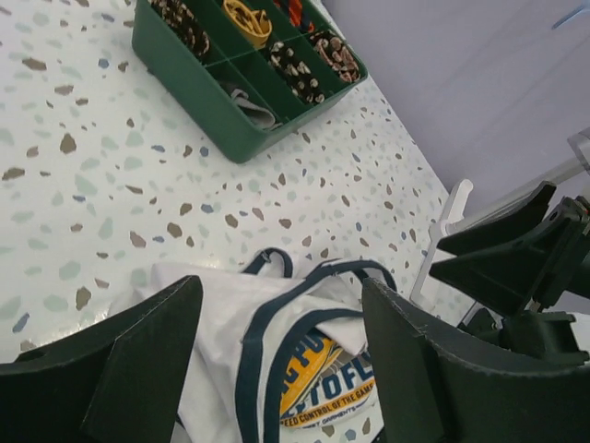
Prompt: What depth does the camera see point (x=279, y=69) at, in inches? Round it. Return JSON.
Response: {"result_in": 20}

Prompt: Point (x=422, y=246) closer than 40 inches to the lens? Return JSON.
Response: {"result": true}

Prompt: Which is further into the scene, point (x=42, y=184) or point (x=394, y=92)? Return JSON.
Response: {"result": "point (x=394, y=92)"}

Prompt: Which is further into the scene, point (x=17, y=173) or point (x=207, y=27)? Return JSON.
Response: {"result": "point (x=207, y=27)"}

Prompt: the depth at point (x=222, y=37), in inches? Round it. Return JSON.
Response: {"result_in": 20}

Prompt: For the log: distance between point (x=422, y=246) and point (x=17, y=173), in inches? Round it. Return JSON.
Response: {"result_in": 22}

